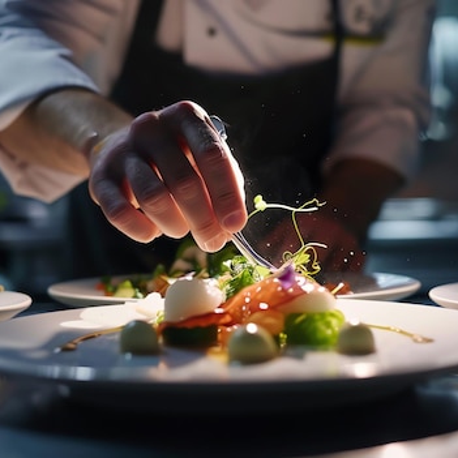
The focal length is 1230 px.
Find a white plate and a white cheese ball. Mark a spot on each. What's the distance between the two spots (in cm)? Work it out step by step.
White plate: at (225, 377), depth: about 53.6 cm
White cheese ball: at (191, 298), depth: about 67.0 cm
Difference in the image plane: about 3.2 cm
Depth difference = 67.0 - 53.6 = 13.4 cm
Total distance = sqrt(difference in the image plane^2 + depth difference^2) = sqrt(3.2^2 + 13.4^2) = 13.8 cm
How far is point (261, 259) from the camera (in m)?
0.800
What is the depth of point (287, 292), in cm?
67.2
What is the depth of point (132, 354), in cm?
63.5
